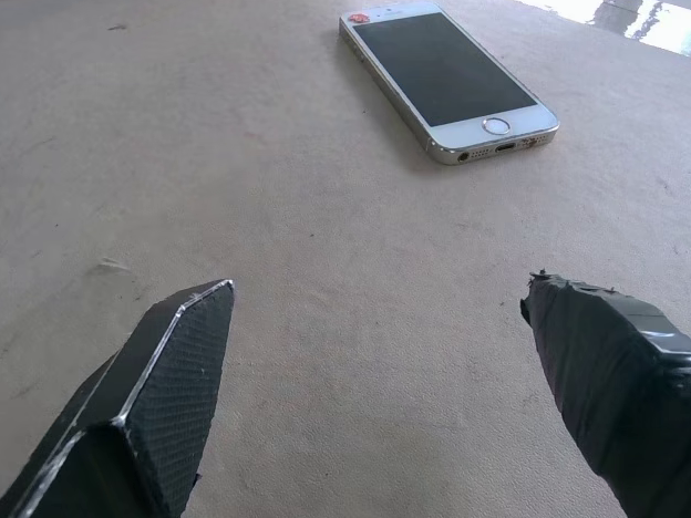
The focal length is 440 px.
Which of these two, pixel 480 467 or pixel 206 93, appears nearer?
pixel 480 467

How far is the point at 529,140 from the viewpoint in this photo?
0.179 metres

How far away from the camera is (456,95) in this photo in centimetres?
19.4

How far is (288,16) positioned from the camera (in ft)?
0.825

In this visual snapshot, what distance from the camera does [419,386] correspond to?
0.119 m

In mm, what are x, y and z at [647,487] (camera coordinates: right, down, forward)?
(45, 34, 64)

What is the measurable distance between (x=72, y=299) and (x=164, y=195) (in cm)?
5.0

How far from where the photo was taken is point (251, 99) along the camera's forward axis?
201 millimetres

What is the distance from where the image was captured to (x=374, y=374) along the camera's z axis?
0.395 ft

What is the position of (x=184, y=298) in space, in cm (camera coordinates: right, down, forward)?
(-2.9, 0.7, 7.9)

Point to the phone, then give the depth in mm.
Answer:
[443, 74], 205 mm

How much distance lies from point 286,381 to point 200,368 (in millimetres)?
41

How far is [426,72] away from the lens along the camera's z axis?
0.674 ft

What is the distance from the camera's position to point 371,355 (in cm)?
12.4

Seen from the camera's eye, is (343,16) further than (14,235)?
Yes

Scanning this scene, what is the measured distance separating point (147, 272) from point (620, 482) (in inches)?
5.23

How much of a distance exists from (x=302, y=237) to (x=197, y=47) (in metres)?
0.147

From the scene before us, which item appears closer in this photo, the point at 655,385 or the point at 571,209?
the point at 655,385
